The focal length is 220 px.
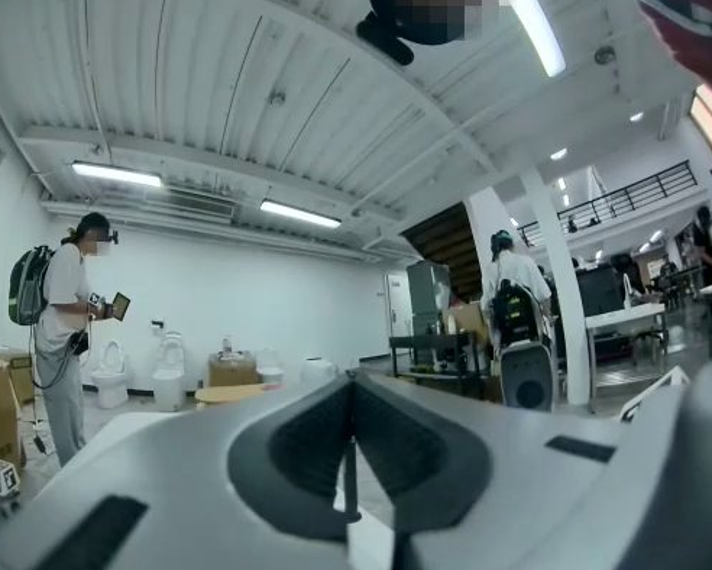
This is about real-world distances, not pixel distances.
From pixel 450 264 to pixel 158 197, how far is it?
184.76 inches

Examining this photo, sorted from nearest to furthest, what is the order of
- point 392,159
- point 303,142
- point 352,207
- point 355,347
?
point 303,142 → point 392,159 → point 352,207 → point 355,347

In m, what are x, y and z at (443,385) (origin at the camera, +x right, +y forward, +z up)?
(1.010, 2.341, -1.184)

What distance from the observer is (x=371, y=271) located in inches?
191.27

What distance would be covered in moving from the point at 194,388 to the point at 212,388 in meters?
1.291

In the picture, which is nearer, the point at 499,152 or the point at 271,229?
the point at 499,152

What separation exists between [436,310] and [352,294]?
1.882 meters

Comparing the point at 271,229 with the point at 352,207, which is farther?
the point at 271,229

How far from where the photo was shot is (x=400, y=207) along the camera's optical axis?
3268 mm

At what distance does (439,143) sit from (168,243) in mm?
3764

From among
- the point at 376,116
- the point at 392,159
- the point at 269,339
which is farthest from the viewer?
the point at 269,339

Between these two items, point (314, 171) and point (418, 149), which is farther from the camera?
point (314, 171)

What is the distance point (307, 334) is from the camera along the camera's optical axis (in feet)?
12.084

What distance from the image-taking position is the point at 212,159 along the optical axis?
1.794 meters

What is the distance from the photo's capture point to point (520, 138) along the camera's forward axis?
1766 mm

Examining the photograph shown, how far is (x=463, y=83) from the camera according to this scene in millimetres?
1261

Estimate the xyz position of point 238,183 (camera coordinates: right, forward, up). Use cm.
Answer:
(-148.7, 235.5, 126.1)

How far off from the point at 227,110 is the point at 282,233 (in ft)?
7.548

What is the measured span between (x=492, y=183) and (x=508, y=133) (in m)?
0.649

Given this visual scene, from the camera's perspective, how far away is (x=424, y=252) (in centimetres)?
394.5

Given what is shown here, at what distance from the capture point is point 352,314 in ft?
14.171

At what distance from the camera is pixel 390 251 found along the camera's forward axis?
435.3cm

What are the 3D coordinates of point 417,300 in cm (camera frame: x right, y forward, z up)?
(93.9, 326.4, -23.9)
